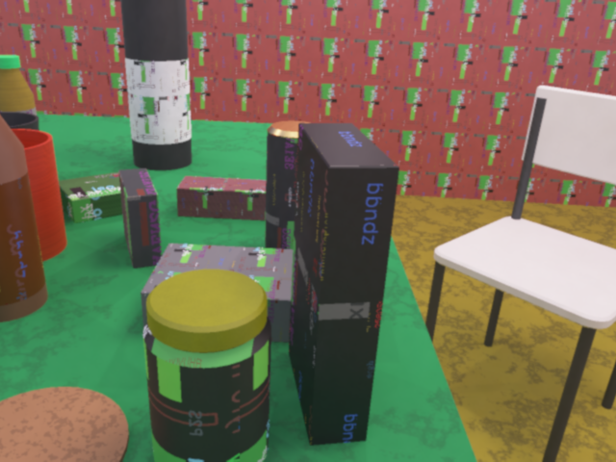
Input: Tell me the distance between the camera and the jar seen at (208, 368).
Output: roughly 25.7 cm
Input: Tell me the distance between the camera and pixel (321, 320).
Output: roughly 29.4 cm
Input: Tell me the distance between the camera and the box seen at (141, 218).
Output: roughly 50.3 cm
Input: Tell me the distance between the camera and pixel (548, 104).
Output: roughly 151.9 cm
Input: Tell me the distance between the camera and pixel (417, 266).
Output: roughly 236.7 cm
